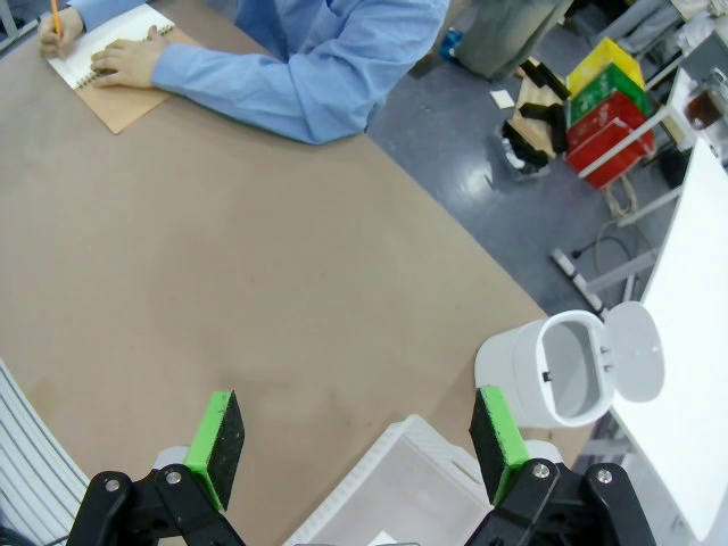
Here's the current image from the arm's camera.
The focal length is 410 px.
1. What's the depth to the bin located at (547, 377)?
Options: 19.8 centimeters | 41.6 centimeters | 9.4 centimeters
41.6 centimeters
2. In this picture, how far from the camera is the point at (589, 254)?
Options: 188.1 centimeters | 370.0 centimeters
188.1 centimeters
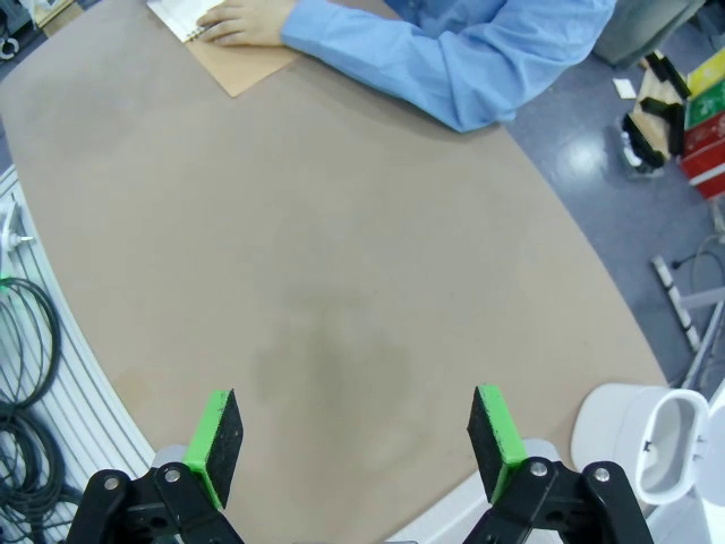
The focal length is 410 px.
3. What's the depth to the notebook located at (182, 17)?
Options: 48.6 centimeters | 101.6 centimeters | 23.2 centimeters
48.6 centimeters
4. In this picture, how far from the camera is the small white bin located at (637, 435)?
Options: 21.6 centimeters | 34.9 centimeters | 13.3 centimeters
34.9 centimeters
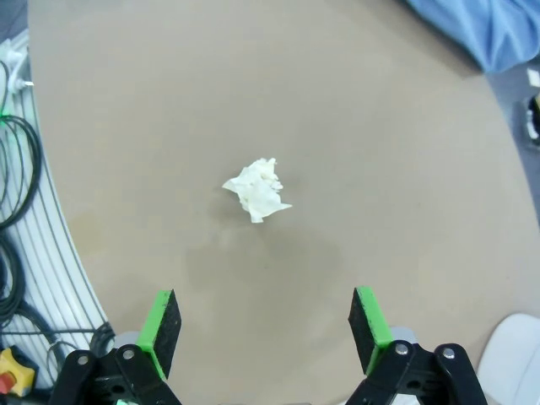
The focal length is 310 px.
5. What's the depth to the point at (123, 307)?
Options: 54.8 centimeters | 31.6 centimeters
31.6 centimeters
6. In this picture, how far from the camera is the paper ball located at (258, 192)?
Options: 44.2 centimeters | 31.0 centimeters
31.0 centimeters
